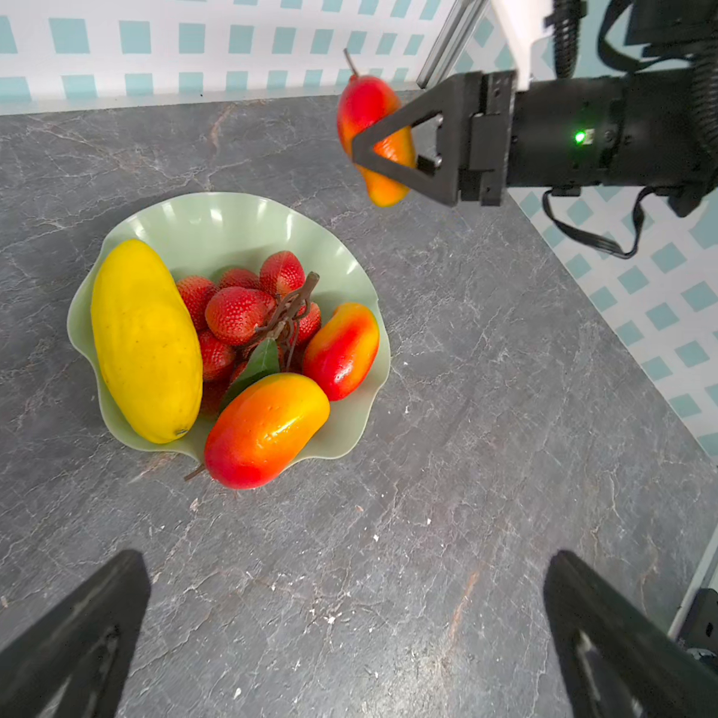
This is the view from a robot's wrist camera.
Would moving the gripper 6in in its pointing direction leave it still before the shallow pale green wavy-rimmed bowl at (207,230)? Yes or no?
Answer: yes
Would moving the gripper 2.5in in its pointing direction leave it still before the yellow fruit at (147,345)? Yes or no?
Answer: yes
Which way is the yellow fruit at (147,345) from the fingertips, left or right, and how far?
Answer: left: 4.3in
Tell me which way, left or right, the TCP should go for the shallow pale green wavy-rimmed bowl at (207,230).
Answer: left
